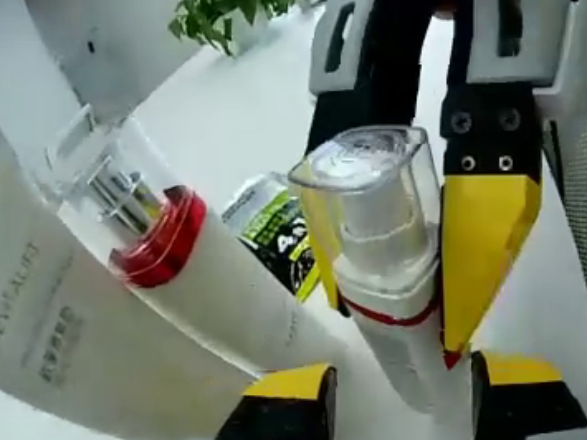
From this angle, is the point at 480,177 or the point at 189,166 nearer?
the point at 480,177

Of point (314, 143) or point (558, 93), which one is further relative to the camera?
point (314, 143)

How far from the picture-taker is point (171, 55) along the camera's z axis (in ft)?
8.394

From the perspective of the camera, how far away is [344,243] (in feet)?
0.275

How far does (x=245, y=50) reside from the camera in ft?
2.977

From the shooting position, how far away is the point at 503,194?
2.50 inches

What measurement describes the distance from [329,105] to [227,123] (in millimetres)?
464

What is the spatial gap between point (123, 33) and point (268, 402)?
324.9 centimetres

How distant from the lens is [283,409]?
8.3cm

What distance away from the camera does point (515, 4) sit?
0.199 ft

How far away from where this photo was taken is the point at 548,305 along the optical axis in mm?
143

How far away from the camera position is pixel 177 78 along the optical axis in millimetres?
1149

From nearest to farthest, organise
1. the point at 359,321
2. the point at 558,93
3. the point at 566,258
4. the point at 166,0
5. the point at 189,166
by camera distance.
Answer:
1. the point at 558,93
2. the point at 359,321
3. the point at 566,258
4. the point at 189,166
5. the point at 166,0

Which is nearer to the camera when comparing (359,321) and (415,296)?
(415,296)

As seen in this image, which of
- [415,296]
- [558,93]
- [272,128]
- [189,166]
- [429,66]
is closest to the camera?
[558,93]

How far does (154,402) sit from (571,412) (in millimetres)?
117

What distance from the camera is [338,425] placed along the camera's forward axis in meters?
0.164

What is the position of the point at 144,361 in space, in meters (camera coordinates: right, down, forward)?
(-0.051, 0.045, 0.101)

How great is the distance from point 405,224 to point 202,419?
0.101 meters

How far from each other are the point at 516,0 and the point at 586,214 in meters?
0.161

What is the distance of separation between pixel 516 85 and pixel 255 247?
24.5cm

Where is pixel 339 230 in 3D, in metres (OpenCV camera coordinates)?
(0.011, 0.003, 0.083)

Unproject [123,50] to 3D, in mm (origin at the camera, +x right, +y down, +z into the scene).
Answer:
(-1610, -1398, 2579)
